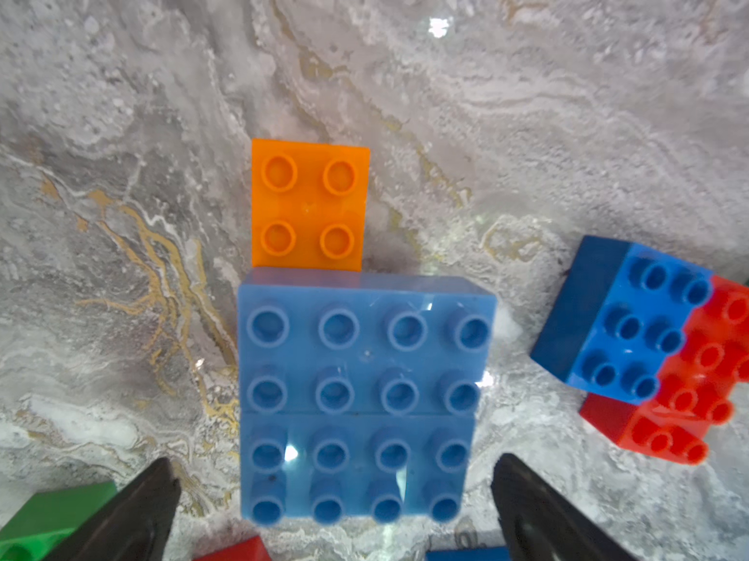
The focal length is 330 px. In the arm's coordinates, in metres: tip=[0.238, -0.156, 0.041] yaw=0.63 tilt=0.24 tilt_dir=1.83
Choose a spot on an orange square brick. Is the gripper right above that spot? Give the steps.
Orange square brick: at (310, 204)
Where the gripper would land: (336, 470)
Offset right in the picture ≈ -0.005 m
Offset up in the picture ≈ 0.071 m
Picture right, in the arm's axes = (cos(yaw), sin(yaw)) = (cos(0.63), sin(0.63)) = (0.808, 0.589)
Picture up, in the arm's axes = (-sin(yaw), cos(yaw)) = (-0.589, 0.808)
Move = offset right × picture right + offset up × picture up = -0.005 × (0.808, 0.589) + 0.071 × (-0.589, 0.808) = (-0.046, 0.054) m
New position = tip + move = (0.238, -0.156) + (-0.046, 0.054) = (0.192, -0.102) m
Length of the move = √((-0.046)² + 0.054²) = 0.071 m
Lined up (within 0.02 m)? 0.071 ≥ 0.02, so no
